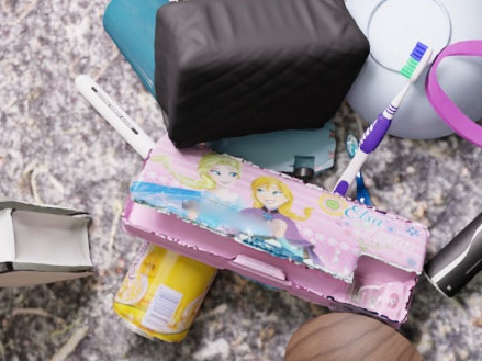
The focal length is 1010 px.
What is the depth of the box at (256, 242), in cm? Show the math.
Edges: (133, 180), (417, 281)
Real span ≈ 22.9 cm
Span in the image = √((417 − 133)² + (281 − 180)²) = 301 px
Distance = focal length × real span ÷ span in the image = 1010 × 22.9 ÷ 301 = 76.8 cm
